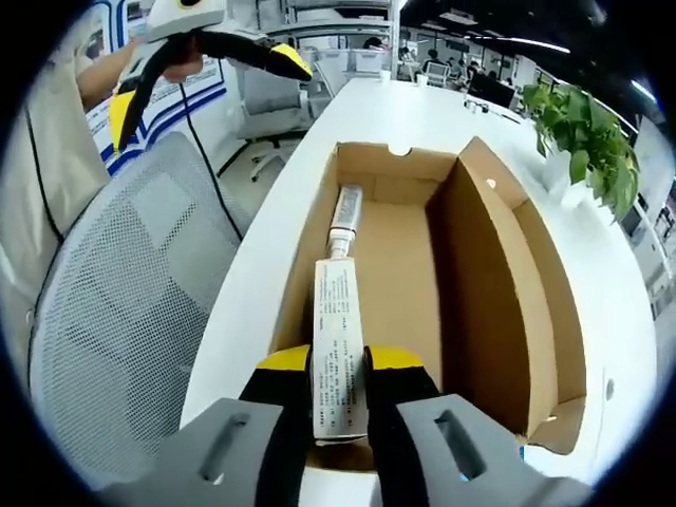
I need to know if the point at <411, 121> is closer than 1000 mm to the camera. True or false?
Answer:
true
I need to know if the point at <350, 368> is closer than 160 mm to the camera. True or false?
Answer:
true
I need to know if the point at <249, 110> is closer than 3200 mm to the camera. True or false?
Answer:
true
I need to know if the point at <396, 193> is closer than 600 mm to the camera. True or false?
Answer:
true
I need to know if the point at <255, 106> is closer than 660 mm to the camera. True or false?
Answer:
false
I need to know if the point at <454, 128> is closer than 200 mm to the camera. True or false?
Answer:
false
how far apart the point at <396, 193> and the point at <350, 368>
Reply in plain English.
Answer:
My estimate is 239 mm.
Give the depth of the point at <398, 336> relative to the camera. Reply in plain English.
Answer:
The point at <398, 336> sits about 189 mm away.
